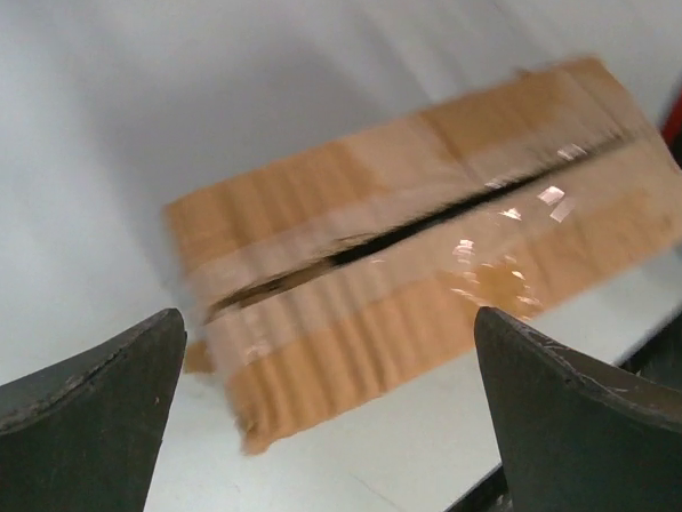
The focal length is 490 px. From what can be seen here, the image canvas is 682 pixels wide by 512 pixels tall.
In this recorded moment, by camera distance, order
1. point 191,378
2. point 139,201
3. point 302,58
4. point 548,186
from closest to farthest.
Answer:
1. point 548,186
2. point 191,378
3. point 139,201
4. point 302,58

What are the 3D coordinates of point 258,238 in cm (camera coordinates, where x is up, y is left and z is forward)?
(0.9, 4.3, 25.5)

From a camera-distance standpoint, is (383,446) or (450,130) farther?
(383,446)

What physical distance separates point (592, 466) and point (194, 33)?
1.851 ft

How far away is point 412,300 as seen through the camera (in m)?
0.249

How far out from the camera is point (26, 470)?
0.072 m

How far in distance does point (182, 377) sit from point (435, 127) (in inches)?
11.98

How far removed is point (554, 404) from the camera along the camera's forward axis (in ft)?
0.314

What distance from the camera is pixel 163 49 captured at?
52.0 cm

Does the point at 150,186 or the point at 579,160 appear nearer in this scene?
the point at 579,160

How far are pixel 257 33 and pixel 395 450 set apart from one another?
1.483 ft

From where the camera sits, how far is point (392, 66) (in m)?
0.543

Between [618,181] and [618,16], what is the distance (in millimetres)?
442

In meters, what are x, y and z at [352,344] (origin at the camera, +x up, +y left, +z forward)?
(-0.043, -0.006, 0.241)

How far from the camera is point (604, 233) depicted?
26.7cm

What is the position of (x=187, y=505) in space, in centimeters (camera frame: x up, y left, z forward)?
(-20.8, 12.8, 40.4)

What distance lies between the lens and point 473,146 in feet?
0.928

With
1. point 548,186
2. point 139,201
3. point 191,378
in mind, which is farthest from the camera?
point 139,201

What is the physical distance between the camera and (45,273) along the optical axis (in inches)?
17.49

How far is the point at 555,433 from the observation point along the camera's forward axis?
0.095 metres

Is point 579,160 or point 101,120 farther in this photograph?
point 101,120

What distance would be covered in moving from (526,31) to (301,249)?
0.477 metres

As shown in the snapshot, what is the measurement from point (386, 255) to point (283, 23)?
39.7cm
